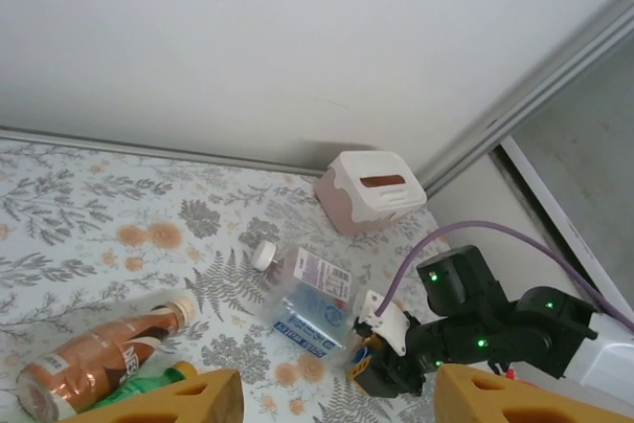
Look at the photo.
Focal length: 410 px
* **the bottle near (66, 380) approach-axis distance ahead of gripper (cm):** 17.1
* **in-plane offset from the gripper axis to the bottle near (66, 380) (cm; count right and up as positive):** (-21.3, -17.2)
